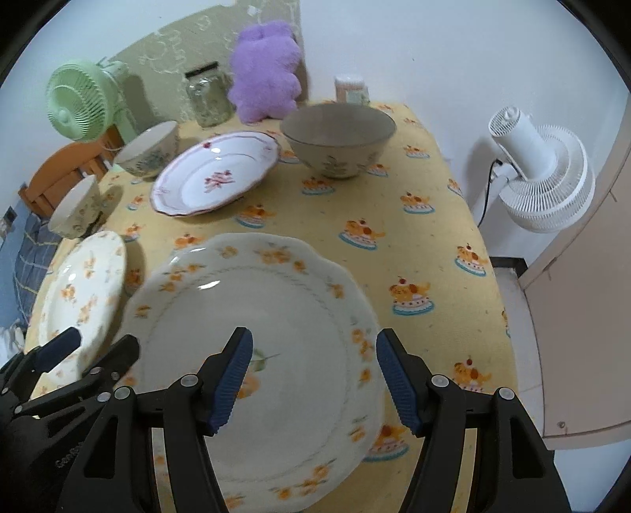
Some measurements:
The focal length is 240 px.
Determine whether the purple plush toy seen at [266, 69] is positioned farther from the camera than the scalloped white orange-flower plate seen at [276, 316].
yes

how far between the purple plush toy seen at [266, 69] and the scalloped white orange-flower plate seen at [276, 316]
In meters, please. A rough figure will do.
My estimate is 0.41 meters.

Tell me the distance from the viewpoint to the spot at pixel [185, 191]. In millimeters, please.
Approximately 290 millimeters.

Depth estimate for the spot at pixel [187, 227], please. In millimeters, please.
261 millimeters.

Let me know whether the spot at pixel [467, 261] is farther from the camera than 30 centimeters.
no

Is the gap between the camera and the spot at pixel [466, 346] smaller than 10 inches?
yes

